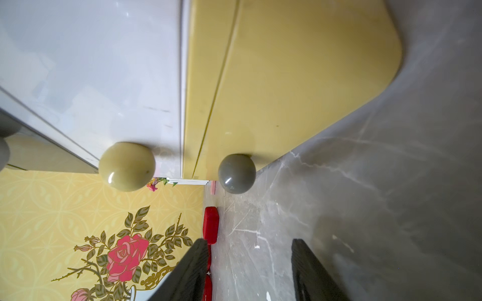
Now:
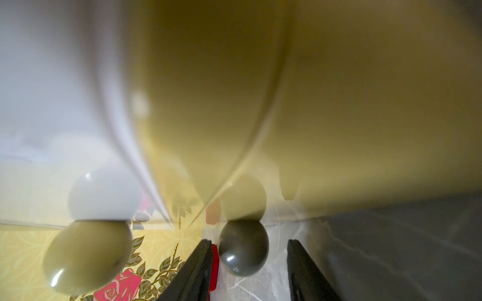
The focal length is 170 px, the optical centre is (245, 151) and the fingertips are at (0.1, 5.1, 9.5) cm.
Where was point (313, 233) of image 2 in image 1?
[290, 165]
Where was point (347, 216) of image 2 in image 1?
[310, 145]
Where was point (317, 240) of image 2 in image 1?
[292, 170]
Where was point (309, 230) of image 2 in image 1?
[287, 164]
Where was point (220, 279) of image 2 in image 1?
[220, 231]
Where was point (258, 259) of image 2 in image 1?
[247, 181]
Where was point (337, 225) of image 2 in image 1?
[304, 153]
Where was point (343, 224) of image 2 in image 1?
[307, 151]
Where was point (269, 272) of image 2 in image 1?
[259, 207]
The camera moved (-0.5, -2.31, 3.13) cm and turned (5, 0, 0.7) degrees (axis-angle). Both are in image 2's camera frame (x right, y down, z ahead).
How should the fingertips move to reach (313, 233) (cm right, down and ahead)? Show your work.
In image 1: (290, 165)
Lens distortion: small
With the camera's turn undone = (290, 165) rotated by (-5, 0, -0.7) degrees = (291, 180)
Parallax in y = 180 − 233 = -53 px
Pixels from centre = 180 − 151 = 29 px
Depth = (focal length × move down − pixels from centre × move ahead) ÷ parallax = (170 × (-2.31) − 29 × 3.13) ÷ (-53) = (-392.7 − 90.77) ÷ (-53) = -483.47 ÷ (-53) = 9.1 cm
Right of the camera ≈ 3.7 cm
Down from the camera ≈ 4.1 cm
From the fingertips = (right, down, depth) − fingertips = (3.7, 4.1, 9.1) − (0.1, 5.1, 9.5) = (3.6, -1.0, -0.4) cm
Between the fingers? maybe
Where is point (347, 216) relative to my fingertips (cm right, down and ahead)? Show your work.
In image 1: (310, 145)
Lens distortion: small
With the camera's turn undone = (310, 145) rotated by (-5, 0, -0.7) degrees = (310, 159)
Parallax in y = 159 − 216 = -57 px
Pixels from centre = 159 − 151 = 8 px
Depth = (focal length × move down − pixels from centre × move ahead) ÷ parallax = (170 × (-2.31) − 8 × 3.13) ÷ (-57) = (-392.7 − 25.04) ÷ (-57) = -417.74 ÷ (-57) = 7.3 cm
Right of the camera ≈ 4.4 cm
Down from the camera ≈ 2.6 cm
From the fingertips = (right, down, depth) − fingertips = (4.4, 2.6, 7.3) − (0.1, 5.1, 9.5) = (4.3, -2.5, -2.2) cm
Between the fingers? no
